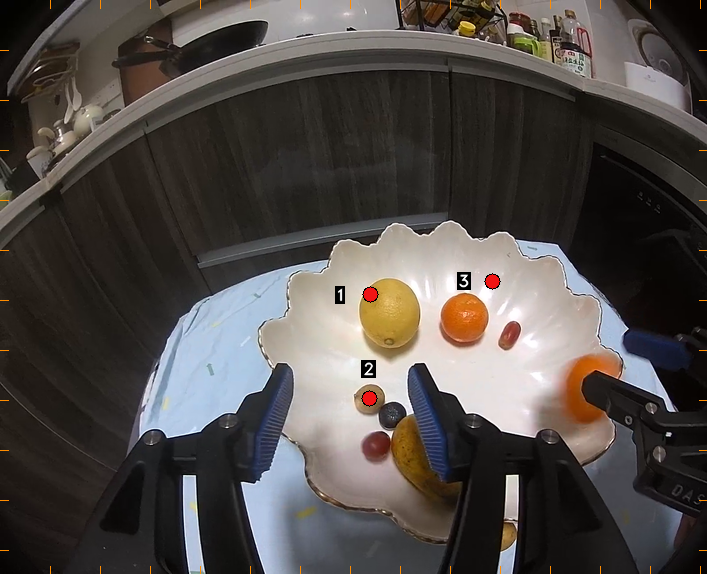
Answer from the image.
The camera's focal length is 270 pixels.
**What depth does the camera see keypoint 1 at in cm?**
22.7 cm

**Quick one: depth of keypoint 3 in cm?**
26.0 cm

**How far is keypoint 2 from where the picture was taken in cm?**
19.1 cm

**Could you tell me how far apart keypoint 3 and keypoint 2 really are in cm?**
17.9 cm

